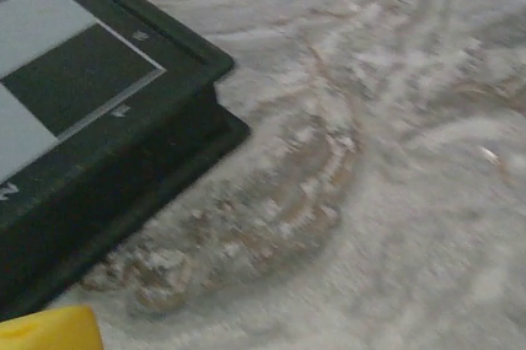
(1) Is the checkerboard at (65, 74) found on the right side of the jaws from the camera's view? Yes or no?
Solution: No
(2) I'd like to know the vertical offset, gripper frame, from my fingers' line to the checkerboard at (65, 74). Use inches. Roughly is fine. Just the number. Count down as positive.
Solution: -1
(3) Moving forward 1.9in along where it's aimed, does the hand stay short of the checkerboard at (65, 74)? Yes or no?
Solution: Yes
